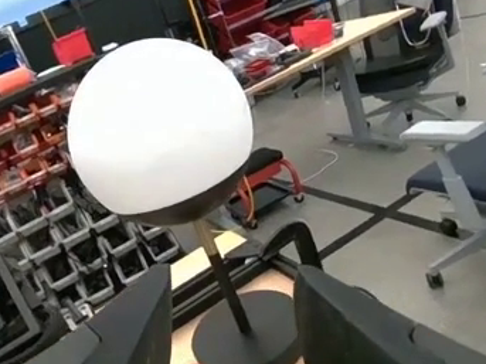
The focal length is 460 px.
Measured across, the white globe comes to 18.4 centimetres.
